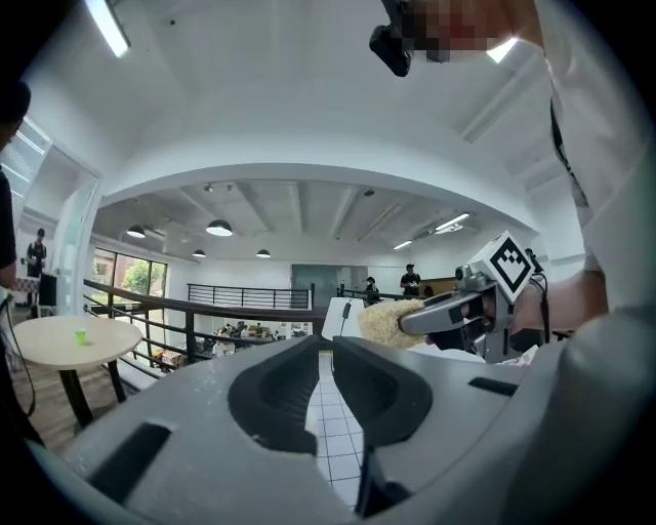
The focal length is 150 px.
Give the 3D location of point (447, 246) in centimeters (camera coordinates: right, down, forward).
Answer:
(479.5, -55.6, 528.6)

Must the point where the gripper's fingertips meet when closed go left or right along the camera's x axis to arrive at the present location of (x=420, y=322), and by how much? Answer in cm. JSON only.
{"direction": "right", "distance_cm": 10.2}

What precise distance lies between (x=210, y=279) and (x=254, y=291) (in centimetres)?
231.5

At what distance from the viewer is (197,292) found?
6201 millimetres

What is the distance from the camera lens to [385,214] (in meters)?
4.781

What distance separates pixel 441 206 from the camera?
3.982 meters

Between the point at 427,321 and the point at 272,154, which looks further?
the point at 272,154

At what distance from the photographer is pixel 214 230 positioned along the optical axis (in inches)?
103.17

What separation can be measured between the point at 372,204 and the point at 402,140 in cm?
323.7

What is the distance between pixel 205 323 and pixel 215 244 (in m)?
4.381

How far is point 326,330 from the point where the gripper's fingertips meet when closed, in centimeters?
57.5

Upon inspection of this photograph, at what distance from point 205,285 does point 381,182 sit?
8.172 metres

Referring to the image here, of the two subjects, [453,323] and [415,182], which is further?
[415,182]

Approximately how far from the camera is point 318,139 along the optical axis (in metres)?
1.241

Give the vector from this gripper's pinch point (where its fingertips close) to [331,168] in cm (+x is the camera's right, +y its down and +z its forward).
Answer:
(2.7, -85.8, 112.8)

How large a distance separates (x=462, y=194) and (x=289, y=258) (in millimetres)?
6378

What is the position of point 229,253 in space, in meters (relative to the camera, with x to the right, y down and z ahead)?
(-4.581, -0.311, 6.495)

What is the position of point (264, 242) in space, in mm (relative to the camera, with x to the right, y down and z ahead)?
(-2859, -822, 6754)

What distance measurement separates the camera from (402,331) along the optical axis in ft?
0.581

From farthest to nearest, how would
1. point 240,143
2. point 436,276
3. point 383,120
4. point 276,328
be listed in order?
point 276,328 > point 436,276 > point 383,120 > point 240,143

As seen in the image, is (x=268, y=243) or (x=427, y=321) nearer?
(x=427, y=321)

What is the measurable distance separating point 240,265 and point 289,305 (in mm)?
2921

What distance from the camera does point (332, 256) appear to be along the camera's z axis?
276.67 inches

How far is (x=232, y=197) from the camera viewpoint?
13.000 feet

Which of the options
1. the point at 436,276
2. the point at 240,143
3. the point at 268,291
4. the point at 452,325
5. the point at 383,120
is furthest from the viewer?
the point at 268,291

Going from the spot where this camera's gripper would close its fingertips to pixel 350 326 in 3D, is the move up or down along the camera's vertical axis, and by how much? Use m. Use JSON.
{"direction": "down", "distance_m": 0.210}

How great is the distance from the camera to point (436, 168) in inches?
54.74
